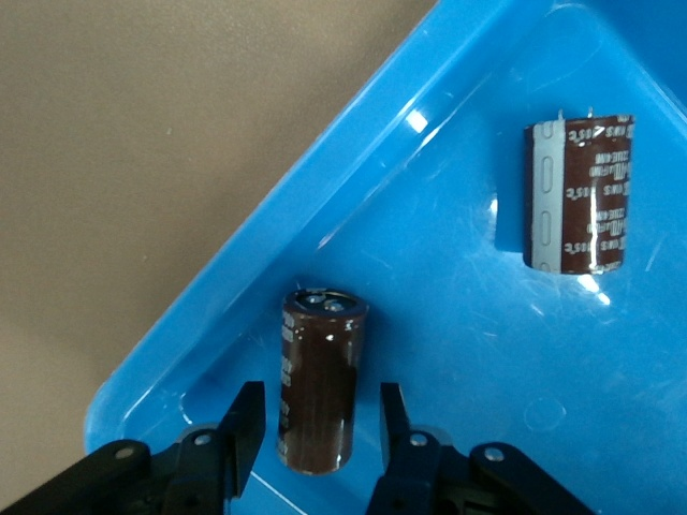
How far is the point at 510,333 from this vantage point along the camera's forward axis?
0.16 m

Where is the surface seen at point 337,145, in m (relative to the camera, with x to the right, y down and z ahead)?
(-0.003, -0.033, 0.118)

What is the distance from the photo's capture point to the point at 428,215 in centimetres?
15.0

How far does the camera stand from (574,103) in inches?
5.47

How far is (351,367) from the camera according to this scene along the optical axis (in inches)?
5.49

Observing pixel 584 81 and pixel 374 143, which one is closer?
pixel 374 143

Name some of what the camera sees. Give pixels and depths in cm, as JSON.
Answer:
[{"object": "brown capacitor", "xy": [319, 394], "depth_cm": 13.7}]

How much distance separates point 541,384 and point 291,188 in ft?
0.41

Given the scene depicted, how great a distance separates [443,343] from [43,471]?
0.629 ft

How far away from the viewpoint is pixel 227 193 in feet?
0.51

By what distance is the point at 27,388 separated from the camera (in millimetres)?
181

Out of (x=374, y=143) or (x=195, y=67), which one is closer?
(x=374, y=143)

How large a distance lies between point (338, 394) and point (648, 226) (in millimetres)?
125

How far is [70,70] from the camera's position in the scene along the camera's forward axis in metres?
0.15

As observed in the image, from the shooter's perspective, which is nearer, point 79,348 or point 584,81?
point 584,81

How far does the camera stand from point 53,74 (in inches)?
5.84

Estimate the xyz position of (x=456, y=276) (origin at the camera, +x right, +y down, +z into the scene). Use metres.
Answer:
(0.041, 0.005, 0.156)

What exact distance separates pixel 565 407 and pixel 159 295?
6.67 inches
